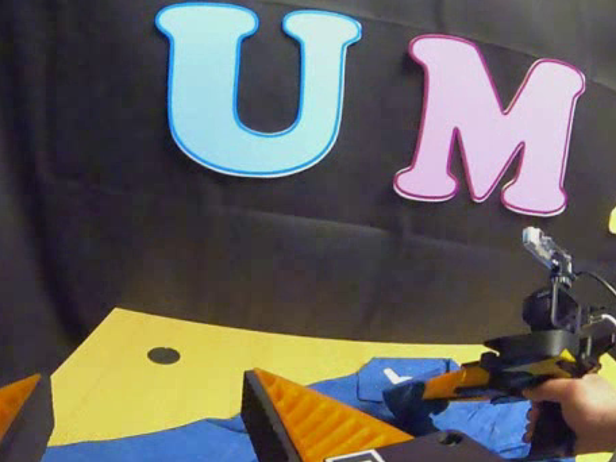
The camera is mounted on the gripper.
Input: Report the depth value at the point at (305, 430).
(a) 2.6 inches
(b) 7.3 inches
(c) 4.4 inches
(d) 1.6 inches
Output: c
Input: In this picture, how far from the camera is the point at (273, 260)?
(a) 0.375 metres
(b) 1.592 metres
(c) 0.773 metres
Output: c
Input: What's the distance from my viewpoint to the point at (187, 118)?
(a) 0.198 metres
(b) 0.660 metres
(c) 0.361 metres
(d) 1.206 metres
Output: b
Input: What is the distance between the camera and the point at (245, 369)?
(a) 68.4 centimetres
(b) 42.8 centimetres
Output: a
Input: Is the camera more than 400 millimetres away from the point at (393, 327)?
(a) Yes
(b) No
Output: a
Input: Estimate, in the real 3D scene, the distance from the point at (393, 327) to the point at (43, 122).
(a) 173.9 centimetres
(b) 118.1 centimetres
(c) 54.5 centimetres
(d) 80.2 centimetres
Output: d
